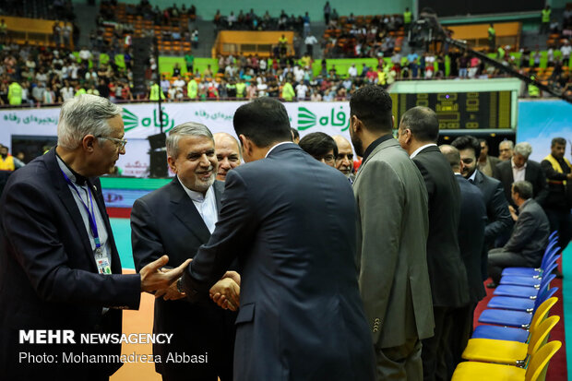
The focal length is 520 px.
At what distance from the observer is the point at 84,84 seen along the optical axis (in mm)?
19562

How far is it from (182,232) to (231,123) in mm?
14092

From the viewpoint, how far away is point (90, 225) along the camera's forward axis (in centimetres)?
212

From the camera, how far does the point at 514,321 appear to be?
4.09 metres

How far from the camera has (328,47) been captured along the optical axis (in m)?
25.2

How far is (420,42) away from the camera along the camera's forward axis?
1006cm

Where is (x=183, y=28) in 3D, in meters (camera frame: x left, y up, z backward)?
(5.37, 8.48, -27.42)

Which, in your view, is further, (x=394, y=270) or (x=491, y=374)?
(x=491, y=374)

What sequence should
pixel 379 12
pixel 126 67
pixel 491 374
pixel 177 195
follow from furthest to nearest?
pixel 379 12 → pixel 126 67 → pixel 491 374 → pixel 177 195

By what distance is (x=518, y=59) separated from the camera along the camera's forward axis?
19.5 m

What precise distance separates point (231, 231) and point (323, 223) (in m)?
0.30

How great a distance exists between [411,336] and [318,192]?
1.01m

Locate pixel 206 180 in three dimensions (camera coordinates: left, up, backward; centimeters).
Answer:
(37, 5, -245)

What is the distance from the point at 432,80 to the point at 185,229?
15146mm

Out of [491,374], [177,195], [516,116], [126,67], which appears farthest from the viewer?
[126,67]

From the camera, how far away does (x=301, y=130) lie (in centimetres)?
1568

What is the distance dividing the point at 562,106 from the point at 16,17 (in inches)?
900

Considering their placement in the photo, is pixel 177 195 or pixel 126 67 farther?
pixel 126 67

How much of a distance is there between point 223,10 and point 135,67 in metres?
12.1

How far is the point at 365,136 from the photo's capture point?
2.50 m

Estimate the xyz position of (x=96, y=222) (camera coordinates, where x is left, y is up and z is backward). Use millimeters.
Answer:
(788, -134, -2182)

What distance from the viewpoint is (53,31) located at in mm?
23938

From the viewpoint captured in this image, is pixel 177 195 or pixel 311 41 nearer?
pixel 177 195
